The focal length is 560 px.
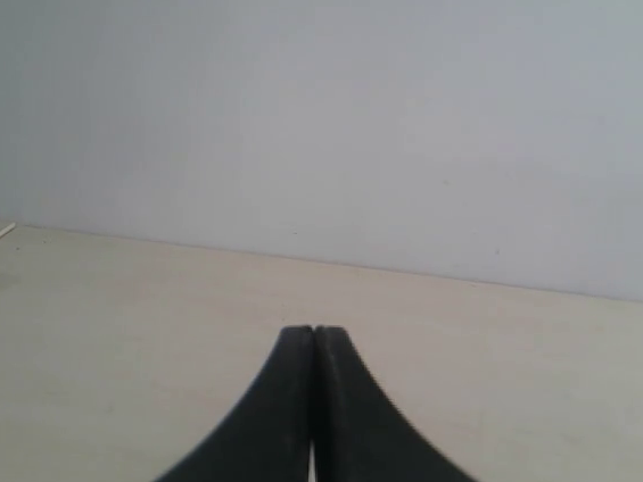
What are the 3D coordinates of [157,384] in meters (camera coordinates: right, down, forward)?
(-0.135, 0.118, 0.466)

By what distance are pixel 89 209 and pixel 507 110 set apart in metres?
0.52

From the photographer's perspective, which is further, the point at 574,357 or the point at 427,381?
the point at 574,357

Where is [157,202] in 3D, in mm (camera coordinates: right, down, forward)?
(-206, -48, 700)

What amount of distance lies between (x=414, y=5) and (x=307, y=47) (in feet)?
0.40

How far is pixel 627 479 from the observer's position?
43.4cm

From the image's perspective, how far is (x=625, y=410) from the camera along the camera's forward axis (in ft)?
1.68

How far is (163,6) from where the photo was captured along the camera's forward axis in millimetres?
594

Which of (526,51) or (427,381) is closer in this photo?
(427,381)

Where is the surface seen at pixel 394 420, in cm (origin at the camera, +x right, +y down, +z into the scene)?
(1.0, 2.6, 8.2)

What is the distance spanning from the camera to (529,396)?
51.4 cm

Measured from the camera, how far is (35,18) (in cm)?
60.7

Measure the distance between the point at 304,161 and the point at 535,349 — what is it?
1.067 ft

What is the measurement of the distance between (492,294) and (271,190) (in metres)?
0.30

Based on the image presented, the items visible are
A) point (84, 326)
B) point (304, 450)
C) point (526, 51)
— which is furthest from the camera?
point (526, 51)

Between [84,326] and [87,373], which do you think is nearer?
[87,373]

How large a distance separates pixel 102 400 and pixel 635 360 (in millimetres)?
514

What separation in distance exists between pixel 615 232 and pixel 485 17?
0.31 meters

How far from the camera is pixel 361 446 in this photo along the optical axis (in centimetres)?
7.5

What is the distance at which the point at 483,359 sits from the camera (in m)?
0.56

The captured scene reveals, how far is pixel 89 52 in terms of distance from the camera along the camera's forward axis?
620 mm

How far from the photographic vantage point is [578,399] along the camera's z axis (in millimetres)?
518

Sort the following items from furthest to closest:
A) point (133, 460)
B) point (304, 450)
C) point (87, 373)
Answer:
point (87, 373) → point (133, 460) → point (304, 450)
